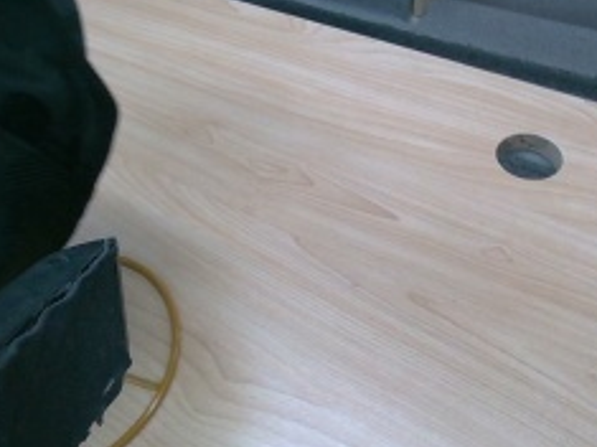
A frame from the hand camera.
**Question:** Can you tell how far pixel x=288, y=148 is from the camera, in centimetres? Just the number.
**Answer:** 46.1

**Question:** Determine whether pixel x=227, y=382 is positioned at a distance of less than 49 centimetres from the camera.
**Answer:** Yep.

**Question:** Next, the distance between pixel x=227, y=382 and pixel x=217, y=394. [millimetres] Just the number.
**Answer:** 10

